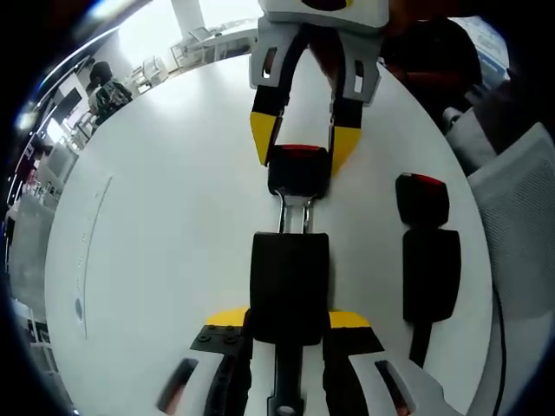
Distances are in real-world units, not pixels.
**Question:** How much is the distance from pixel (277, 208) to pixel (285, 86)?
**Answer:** Approximately 102 mm.

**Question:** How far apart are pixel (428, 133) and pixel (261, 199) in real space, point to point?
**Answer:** Close to 259 mm.

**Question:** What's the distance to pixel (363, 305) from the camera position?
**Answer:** I'd estimate 122 mm.

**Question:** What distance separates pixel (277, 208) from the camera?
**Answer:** 159 mm or so.

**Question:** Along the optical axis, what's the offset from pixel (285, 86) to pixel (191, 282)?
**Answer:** Close to 29 mm.

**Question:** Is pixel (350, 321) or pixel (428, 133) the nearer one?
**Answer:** Pixel (350, 321), it seems.

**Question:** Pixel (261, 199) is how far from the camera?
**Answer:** Around 163 mm.

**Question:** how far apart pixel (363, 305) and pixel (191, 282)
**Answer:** That's roughly 145 mm.

